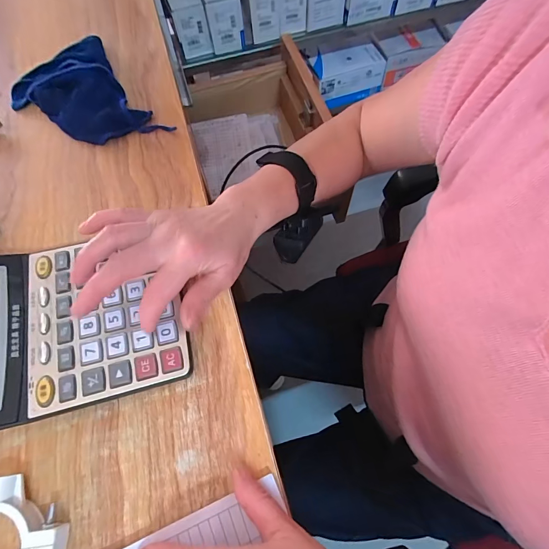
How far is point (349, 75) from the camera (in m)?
0.894
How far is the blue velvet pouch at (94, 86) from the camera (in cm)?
37.9
